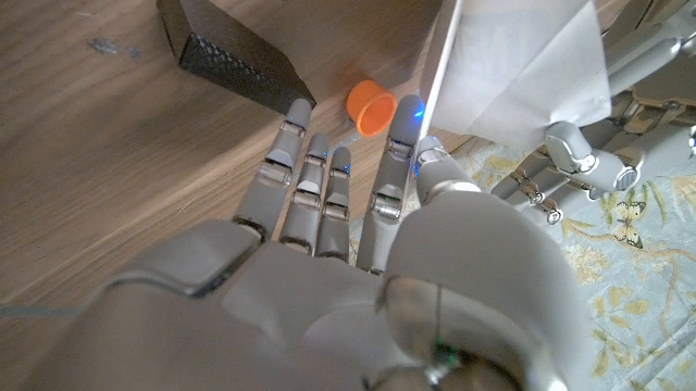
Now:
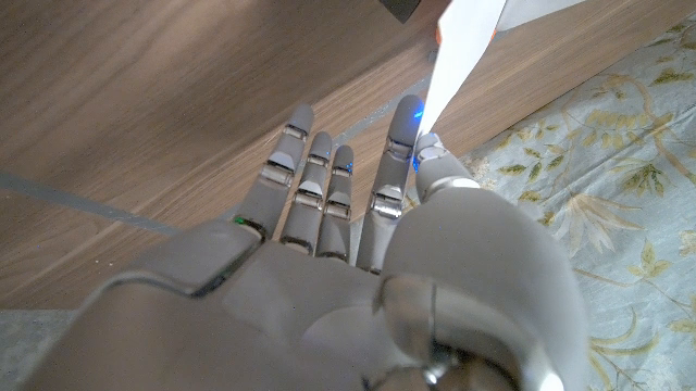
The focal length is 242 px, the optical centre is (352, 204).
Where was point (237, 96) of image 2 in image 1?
[138, 174]
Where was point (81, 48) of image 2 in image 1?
out of view
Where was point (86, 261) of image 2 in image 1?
out of view
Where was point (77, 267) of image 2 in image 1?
out of view
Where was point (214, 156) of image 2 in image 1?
[115, 231]
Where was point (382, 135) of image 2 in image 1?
hidden
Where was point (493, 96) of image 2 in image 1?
hidden
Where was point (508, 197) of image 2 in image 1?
hidden
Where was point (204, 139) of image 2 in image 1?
[100, 217]
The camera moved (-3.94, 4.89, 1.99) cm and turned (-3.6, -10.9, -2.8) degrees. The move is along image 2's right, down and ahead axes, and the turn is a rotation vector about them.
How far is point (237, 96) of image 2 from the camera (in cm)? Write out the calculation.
Same point in image 1: (138, 174)
Lens distortion: small, but non-square pixels can throw off triangulation
Estimated depth ≈ 23.8 cm
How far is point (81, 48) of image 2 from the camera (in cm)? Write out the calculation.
Same point in image 1: out of view, so can't triangulate
Estimated depth ≈ 16.9 cm
